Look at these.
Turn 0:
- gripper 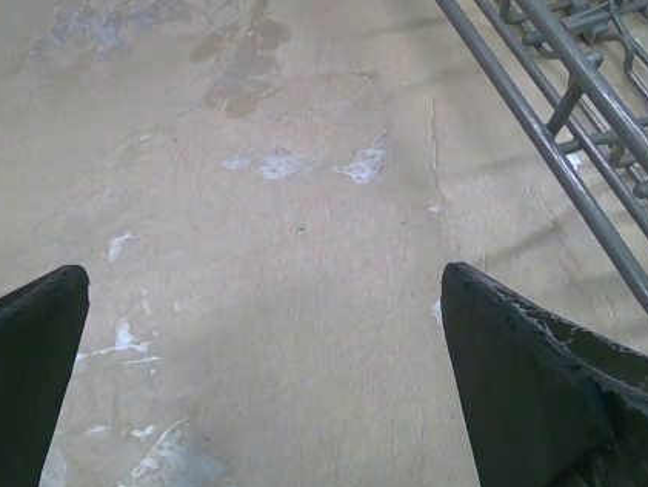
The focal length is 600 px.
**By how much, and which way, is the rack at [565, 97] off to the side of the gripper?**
3.4 in right.

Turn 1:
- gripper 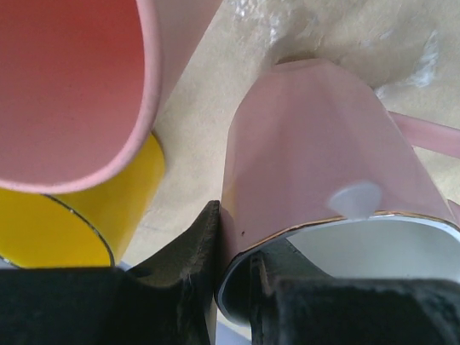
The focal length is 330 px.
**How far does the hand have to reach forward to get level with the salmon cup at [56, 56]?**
0.9 in.

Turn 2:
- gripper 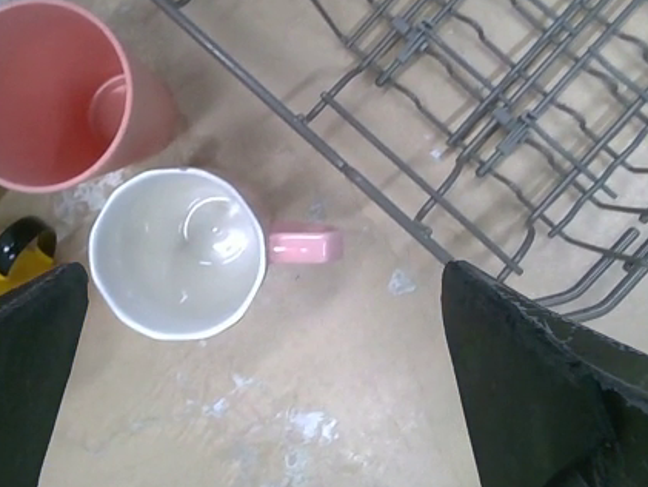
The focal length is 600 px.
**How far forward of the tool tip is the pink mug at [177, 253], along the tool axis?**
5.8 in.

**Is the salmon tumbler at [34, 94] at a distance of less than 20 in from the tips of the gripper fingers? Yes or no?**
Yes.

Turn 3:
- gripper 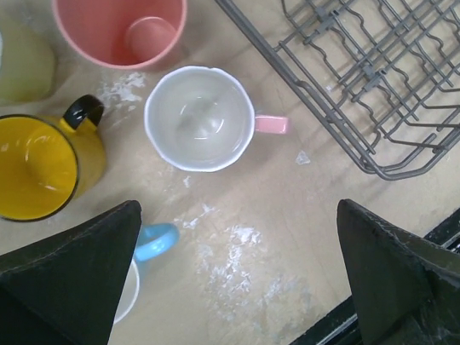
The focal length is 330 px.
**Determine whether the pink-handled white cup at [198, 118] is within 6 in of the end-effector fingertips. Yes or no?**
No.

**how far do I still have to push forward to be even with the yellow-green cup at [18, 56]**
5.6 in.

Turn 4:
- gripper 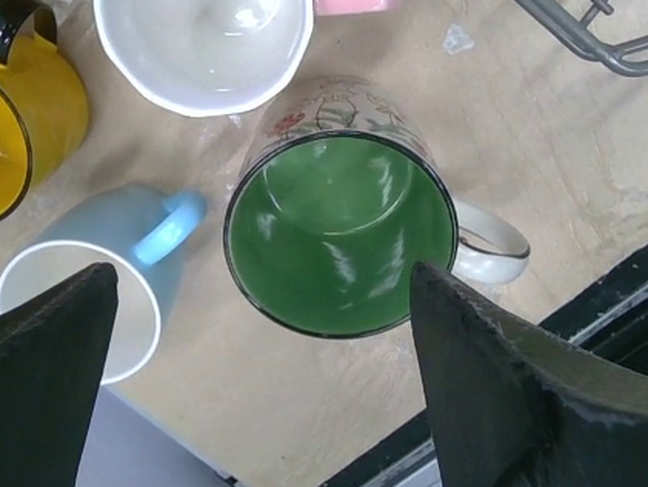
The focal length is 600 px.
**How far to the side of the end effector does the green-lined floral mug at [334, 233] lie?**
1.3 in right.

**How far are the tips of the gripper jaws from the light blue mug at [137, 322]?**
7.4 in.

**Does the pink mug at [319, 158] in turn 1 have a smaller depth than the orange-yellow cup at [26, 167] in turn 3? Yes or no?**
Yes.

